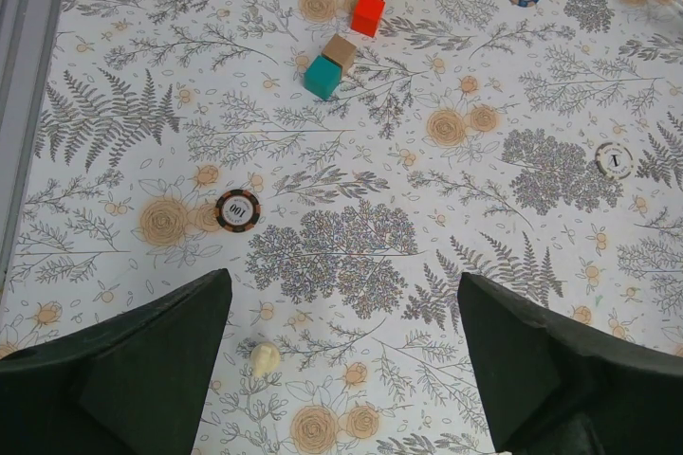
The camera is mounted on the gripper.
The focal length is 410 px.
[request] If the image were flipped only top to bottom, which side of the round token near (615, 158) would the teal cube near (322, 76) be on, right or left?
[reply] Left.
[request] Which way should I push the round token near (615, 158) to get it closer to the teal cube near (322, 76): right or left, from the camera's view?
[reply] Left.
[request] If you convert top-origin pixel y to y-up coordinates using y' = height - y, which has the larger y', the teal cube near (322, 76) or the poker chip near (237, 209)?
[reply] The teal cube.
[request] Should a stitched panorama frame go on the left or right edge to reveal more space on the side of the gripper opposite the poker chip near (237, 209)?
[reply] Right.
